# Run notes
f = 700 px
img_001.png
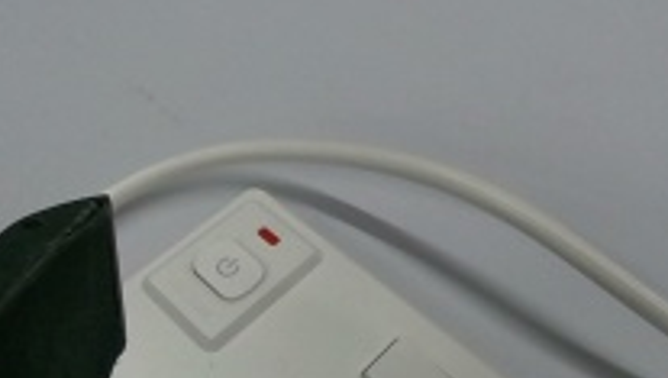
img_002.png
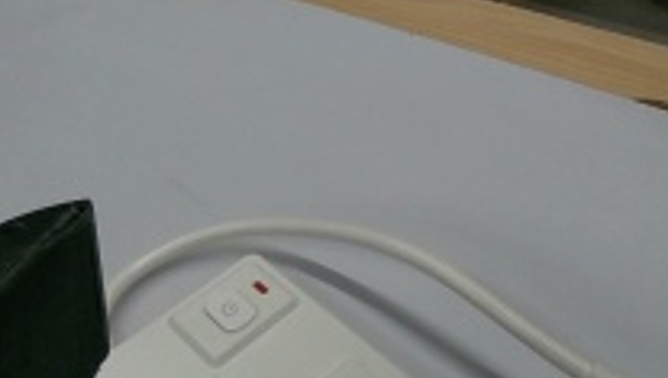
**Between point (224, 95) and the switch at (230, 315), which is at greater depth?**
Point (224, 95)

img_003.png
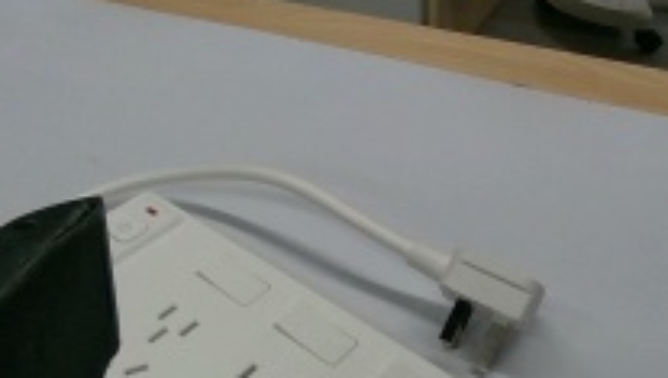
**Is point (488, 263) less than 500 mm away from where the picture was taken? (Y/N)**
Y

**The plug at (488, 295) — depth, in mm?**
248 mm

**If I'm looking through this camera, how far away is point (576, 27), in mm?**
1806 mm

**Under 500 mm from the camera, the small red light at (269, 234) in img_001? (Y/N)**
Y

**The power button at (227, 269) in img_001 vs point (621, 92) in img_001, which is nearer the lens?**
The power button at (227, 269) in img_001

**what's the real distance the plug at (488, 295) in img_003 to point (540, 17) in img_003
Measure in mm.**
1765 mm

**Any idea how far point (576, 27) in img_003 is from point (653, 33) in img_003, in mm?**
195 mm

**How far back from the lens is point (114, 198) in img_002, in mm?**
333 mm

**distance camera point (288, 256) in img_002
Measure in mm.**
299 mm

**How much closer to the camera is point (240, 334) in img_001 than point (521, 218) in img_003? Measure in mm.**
160 mm

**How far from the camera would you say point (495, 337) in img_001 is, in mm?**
192 mm

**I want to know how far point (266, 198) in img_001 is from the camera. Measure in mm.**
195 mm

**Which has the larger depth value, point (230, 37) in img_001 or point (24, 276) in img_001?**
Point (230, 37) in img_001

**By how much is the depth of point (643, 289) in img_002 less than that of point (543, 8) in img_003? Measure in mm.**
1638 mm

